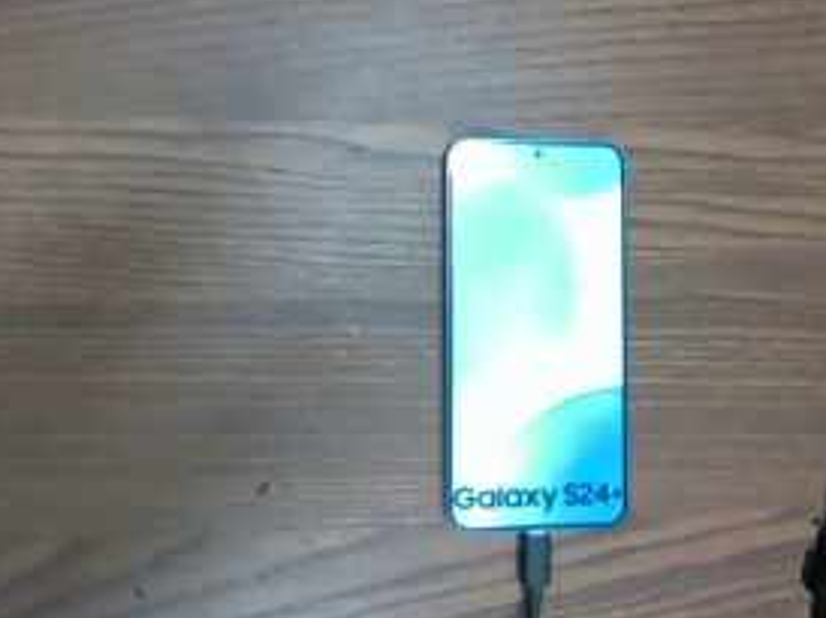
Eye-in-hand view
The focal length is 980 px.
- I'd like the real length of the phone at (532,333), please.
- 6.2 inches
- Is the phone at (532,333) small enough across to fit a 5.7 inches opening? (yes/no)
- yes
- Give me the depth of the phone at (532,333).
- 15.7 inches
